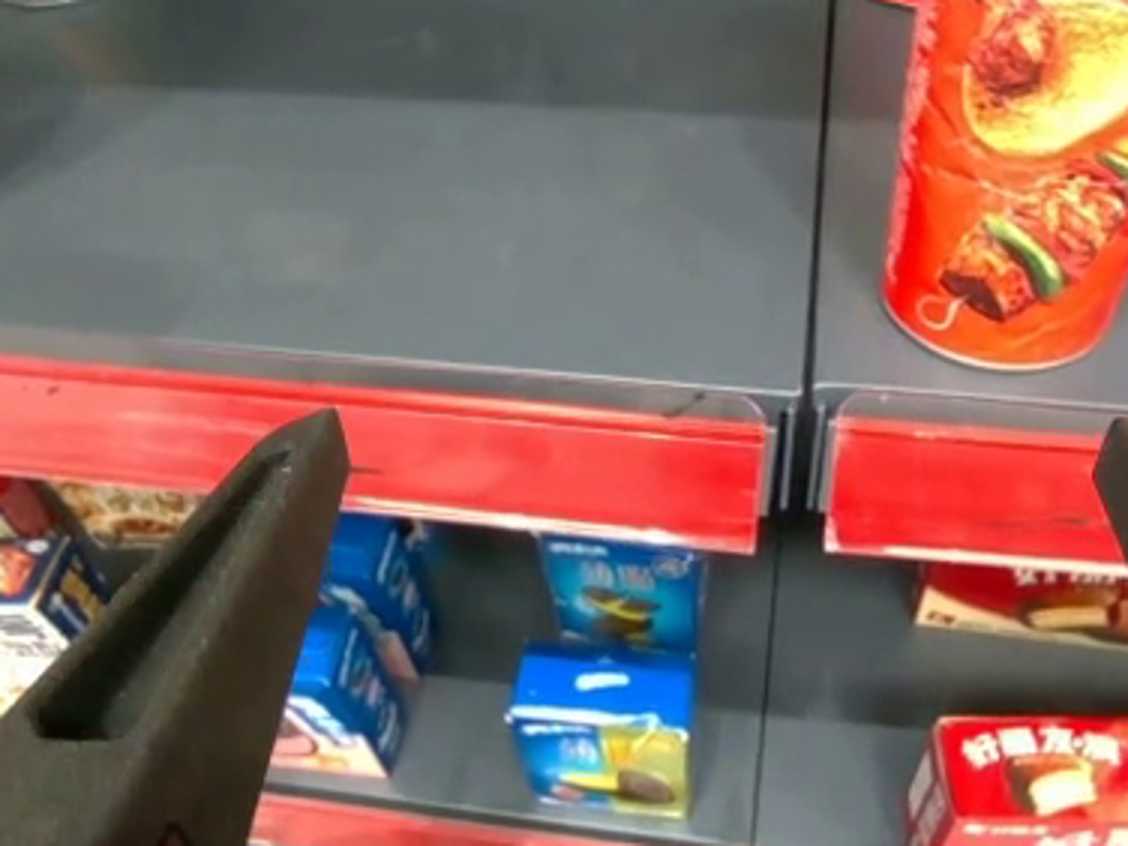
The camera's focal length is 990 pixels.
Q1. Planning a pinch grasp on the dark blue cracker box at pixel (607, 700): how wide is it? Reply in plain English.
A1. Something like 9.2 centimetres.

Q2. Of the dark blue cracker box at pixel (607, 700) and the can at pixel (1078, 28), which sits deeper in the scene? Reply in plain English.
A2. The dark blue cracker box, by depth.

